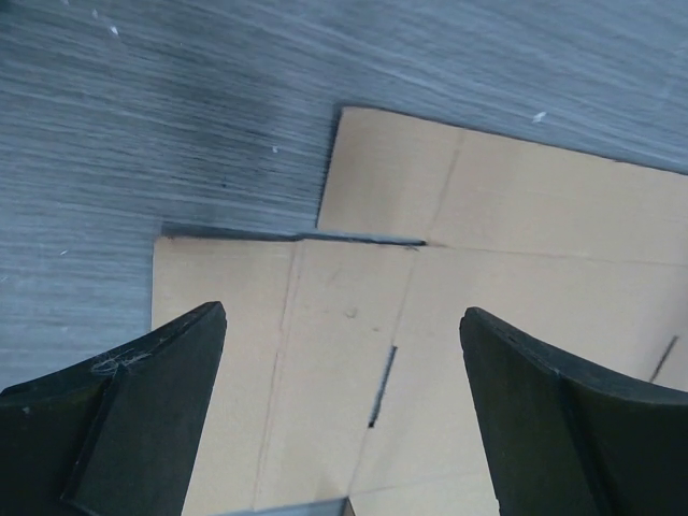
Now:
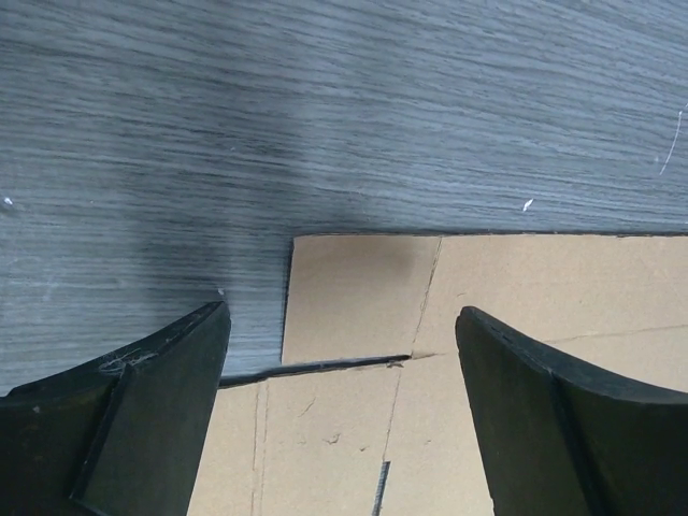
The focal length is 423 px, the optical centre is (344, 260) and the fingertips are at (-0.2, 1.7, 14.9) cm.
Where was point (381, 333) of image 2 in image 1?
[404, 215]
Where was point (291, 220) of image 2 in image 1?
[341, 93]
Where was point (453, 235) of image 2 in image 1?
[474, 131]
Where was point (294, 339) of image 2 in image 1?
[329, 207]
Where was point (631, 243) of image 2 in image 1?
[626, 171]
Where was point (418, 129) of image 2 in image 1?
[455, 27]
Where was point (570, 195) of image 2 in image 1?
[577, 114]
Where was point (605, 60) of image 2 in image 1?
out of view
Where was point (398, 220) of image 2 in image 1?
[429, 110]
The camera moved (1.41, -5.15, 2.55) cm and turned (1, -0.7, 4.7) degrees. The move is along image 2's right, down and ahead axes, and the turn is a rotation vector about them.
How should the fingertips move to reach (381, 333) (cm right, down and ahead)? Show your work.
Match in image 1: (404, 215)
Lens distortion: small
Without the rotation = (404, 215) rotated by (-1, 0.7, -4.7) degrees = (406, 217)
Parallax in y = 217 − 333 = -116 px
Pixels from centre = 217 − 260 = -43 px
Depth = (focal length × move down − pixels from centre × move ahead) ÷ parallax = (423 × (-5.15) − (-43) × 2.55) ÷ (-116) = (-2178.45 − (-109.65)) ÷ (-116) = -2068.8 ÷ (-116) = 17.8 cm
Right of the camera = (x − centre x) × depth ÷ focal length = (381 − 344) × 17.8 ÷ 423 = 1.6 cm
Down from the camera = (y − centre y) × depth ÷ focal length = (333 − 260) × 17.8 ÷ 423 = 3.1 cm
Offset = (right, down, depth) − fingertips = (1.6, 3.1, 17.8) − (-0.2, 1.7, 14.9) = (1.8, 1.4, 2.9) cm
Would the fingertips close on that exact spot? no
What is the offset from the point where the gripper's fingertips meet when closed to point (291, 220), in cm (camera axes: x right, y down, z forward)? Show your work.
Match in image 1: (341, 93)
Lens distortion: small
Without the rotation = (341, 93) rotated by (-1, 0.7, -4.7) degrees = (333, 102)
Parallax in y = 102 − 220 = -118 px
Pixels from centre = 102 − 260 = -158 px
Depth = (focal length × move down − pixels from centre × move ahead) ÷ parallax = (423 × (-5.15) − (-158) × 2.55) ÷ (-118) = (-2178.45 − (-402.9)) ÷ (-118) = -1775.55 ÷ (-118) = 15.0 cm
Right of the camera = (x − centre x) × depth ÷ focal length = (291 − 344) × 15.0 ÷ 423 = -1.9 cm
Down from the camera = (y − centre y) × depth ÷ focal length = (220 − 260) × 15.0 ÷ 423 = -1.4 cm
Offset = (right, down, depth) − fingertips = (-1.9, -1.4, 15.0) − (-0.2, 1.7, 14.9) = (-1.7, -3.1, 0.1) cm
Would the fingertips close on that exact spot? no
